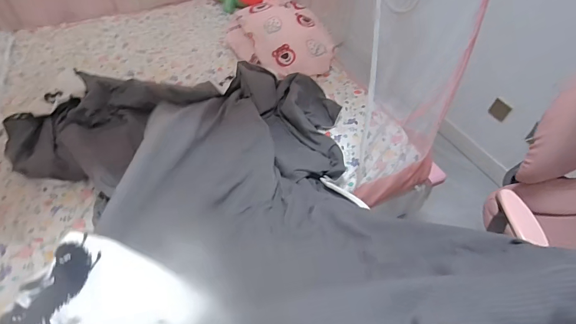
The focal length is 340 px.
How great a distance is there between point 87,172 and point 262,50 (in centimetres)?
87.7

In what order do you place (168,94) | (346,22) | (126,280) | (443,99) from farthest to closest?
1. (346,22)
2. (168,94)
3. (443,99)
4. (126,280)

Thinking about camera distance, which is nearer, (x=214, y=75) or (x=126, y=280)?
(x=126, y=280)

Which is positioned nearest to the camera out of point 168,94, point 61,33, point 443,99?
point 443,99

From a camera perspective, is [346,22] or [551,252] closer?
[551,252]

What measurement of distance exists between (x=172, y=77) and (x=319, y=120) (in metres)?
0.69

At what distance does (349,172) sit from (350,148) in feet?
0.37

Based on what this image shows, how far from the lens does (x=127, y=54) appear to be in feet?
5.06

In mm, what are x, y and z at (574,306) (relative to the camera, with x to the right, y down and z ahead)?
(268, 135, 354)

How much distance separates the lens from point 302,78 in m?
1.39

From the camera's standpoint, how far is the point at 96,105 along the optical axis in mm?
1244

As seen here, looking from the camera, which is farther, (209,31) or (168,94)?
(209,31)

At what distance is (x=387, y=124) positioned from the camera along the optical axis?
4.061 ft

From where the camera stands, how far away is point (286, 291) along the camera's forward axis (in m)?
0.56

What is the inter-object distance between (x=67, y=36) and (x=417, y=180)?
5.835 ft

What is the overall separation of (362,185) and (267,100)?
1.579ft

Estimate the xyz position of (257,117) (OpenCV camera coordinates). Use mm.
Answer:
(-106, -153, 1163)

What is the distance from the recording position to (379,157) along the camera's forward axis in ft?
3.90

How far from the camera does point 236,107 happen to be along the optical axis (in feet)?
3.77

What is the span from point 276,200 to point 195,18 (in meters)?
1.34

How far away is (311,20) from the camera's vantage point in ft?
5.04

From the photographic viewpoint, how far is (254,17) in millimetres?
1528

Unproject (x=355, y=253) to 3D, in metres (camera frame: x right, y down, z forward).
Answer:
(0.124, 0.172, 0.665)
